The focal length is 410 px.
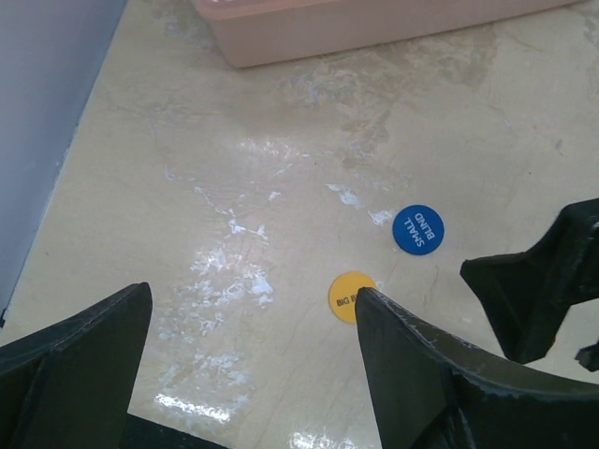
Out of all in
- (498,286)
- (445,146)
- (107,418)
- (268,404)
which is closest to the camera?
(107,418)

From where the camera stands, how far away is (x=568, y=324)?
0.392 m

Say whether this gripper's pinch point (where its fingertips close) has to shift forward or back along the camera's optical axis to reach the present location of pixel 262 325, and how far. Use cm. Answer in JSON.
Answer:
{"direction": "forward", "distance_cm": 23.6}

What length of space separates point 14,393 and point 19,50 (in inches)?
15.33

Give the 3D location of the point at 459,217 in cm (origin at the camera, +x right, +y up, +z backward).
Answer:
(15.5, 0.7, -40.5)

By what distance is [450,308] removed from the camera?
15.42 inches

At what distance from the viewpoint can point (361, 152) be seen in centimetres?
41.2

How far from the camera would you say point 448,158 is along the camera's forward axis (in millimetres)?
414

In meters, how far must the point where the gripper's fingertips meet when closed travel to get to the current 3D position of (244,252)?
0.249

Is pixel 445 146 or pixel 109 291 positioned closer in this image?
pixel 109 291

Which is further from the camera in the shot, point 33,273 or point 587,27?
point 587,27

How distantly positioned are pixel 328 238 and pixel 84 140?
0.272 m

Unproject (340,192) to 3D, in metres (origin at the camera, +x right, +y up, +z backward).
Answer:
(0.040, 0.032, -0.405)

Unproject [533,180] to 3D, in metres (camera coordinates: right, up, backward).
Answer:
(0.231, 0.044, -0.413)

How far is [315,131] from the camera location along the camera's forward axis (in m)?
0.414

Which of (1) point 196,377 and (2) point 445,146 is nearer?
(1) point 196,377

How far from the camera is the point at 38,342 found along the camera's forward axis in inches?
3.34

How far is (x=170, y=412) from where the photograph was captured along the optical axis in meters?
0.368

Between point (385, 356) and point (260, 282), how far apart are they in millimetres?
284

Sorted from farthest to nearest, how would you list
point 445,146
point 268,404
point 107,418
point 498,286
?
1. point 445,146
2. point 268,404
3. point 498,286
4. point 107,418

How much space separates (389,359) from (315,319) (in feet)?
0.929

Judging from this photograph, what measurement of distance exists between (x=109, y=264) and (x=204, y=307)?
104 millimetres

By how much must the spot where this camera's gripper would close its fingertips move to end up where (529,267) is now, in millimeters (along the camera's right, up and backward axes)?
(142, 1, -80)

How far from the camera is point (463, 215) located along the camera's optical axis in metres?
0.405

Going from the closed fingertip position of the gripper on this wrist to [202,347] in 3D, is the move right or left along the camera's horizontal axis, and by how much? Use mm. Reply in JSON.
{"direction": "left", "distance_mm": 75}

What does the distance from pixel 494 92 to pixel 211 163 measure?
0.300m

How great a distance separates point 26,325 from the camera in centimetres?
37.6
